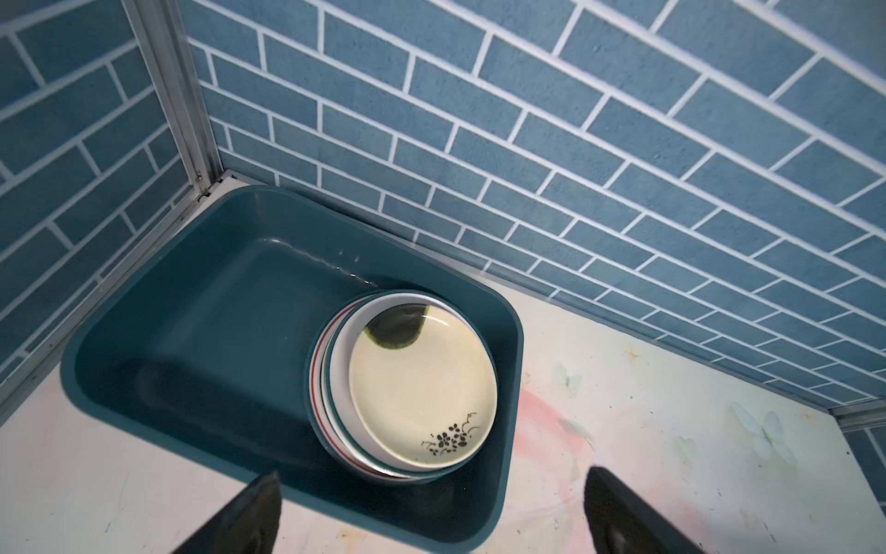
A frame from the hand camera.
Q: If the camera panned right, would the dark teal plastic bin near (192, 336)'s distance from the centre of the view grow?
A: yes
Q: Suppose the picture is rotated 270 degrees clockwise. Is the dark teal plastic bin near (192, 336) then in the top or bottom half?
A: bottom
